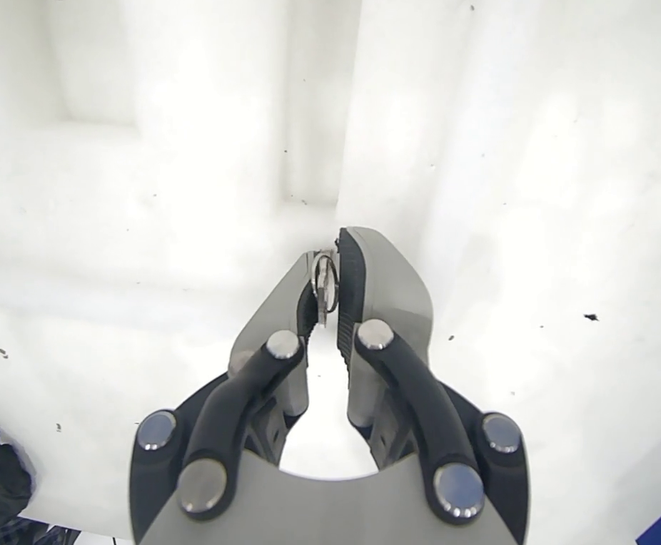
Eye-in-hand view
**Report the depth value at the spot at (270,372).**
8.3 centimetres.

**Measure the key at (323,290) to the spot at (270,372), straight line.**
3.7 centimetres.

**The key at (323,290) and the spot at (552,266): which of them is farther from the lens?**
The spot at (552,266).

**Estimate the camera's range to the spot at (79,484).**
33.5 centimetres.

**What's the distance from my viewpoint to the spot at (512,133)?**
13.4 centimetres.

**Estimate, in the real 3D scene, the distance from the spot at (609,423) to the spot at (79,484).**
46.2 centimetres.

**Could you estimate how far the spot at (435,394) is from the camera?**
7.3 centimetres.

